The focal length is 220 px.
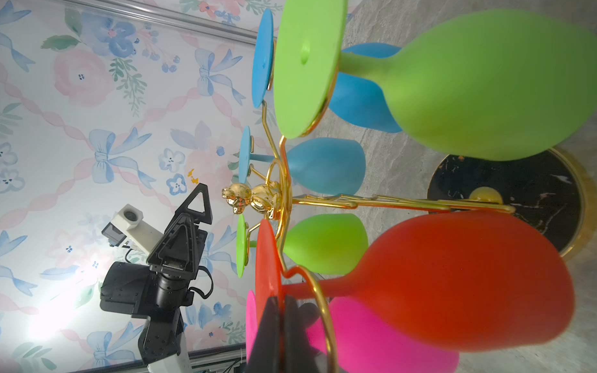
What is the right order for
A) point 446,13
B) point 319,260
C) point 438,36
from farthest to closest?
point 446,13 → point 319,260 → point 438,36

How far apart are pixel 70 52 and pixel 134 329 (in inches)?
30.00

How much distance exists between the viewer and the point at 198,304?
69.4cm

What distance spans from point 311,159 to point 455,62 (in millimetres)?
194

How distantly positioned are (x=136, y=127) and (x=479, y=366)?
86.1 cm

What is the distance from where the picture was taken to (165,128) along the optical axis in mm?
632

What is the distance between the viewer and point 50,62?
0.528 meters

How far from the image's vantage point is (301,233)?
0.297 meters

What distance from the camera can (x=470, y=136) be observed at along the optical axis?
0.137 m

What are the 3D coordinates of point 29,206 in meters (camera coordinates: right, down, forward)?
(-0.692, 0.048, 0.509)

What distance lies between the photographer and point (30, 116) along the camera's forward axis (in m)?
0.509

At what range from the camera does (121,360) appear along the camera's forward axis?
0.624 m

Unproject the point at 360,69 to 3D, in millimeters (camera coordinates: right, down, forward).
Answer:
(31, -56, 113)

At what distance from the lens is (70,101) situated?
1.779 ft

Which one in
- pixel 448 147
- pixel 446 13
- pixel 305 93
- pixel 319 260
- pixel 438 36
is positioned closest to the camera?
pixel 305 93

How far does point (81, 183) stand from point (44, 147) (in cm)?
11.8

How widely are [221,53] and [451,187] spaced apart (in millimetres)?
728

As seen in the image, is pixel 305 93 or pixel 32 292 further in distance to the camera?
pixel 32 292

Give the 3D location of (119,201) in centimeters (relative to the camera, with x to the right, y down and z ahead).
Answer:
(-51.5, 4.0, 58.6)

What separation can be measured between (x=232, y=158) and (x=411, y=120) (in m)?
0.645

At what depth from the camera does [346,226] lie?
30.6 cm

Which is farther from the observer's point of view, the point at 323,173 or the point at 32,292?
the point at 32,292

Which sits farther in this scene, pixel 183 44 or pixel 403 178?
pixel 183 44
